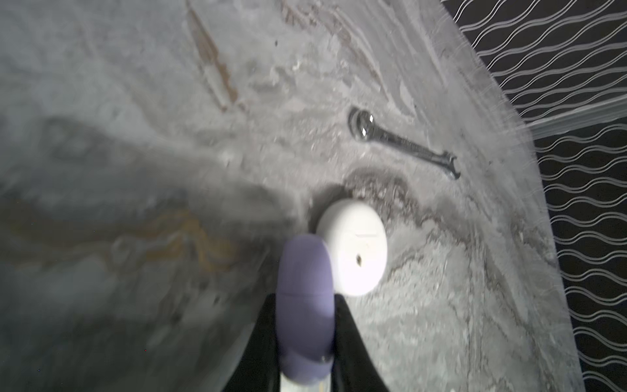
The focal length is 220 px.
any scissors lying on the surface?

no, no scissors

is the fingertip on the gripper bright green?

No, the gripper's fingertip is purple.

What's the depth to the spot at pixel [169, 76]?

96 mm.

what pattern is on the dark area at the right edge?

light wavy lines

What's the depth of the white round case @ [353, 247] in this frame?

116 mm.

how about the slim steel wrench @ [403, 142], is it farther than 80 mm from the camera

Yes.

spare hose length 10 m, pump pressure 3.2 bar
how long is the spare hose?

The spare hose is 10 m long.

